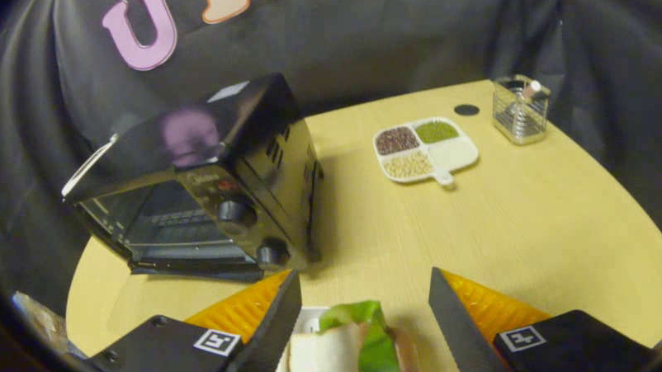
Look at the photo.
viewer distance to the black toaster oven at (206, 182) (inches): 8
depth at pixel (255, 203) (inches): 9
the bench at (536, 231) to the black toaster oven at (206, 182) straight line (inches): 14
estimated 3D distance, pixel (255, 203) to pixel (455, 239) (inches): 9
